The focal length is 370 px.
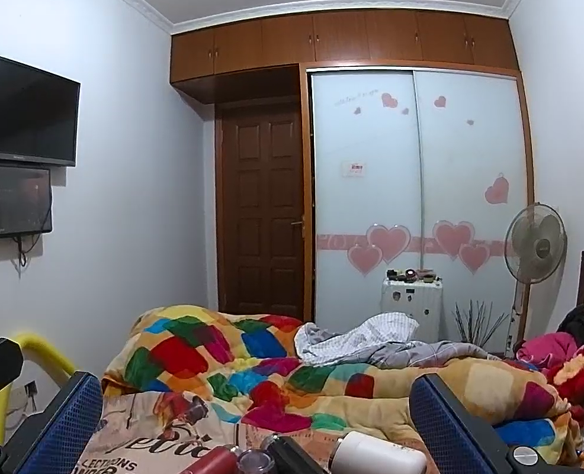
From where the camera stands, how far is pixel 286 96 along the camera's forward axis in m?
3.019

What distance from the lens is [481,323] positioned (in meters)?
2.150

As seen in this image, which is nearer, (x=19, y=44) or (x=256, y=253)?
(x=19, y=44)

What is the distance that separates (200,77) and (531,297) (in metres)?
2.803

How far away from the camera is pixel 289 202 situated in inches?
120.11

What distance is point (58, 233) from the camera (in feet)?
4.931

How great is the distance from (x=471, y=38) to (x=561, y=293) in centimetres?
176.2

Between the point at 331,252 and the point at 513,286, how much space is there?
127.7 cm

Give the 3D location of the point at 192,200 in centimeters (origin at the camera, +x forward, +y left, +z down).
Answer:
(296.5, 82.2, -30.9)

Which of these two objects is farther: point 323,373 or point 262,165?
point 262,165

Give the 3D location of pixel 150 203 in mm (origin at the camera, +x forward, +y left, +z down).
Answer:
(2354, 949, -243)

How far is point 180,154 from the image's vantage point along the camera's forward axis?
9.144 feet

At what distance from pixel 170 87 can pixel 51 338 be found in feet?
6.657

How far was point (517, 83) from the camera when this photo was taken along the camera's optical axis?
204.3 centimetres

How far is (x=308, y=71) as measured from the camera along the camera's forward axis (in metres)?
2.354

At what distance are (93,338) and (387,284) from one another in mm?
1668

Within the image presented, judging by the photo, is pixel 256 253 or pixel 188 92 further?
pixel 256 253

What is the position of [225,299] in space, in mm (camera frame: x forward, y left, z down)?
(3235, 599, 563)

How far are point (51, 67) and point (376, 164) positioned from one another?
198.1 centimetres

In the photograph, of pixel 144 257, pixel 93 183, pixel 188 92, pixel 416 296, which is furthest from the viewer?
pixel 188 92

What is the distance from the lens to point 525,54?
1.880 metres

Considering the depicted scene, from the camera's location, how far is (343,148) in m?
2.369

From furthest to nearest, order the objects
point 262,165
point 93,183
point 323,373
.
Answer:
1. point 262,165
2. point 93,183
3. point 323,373
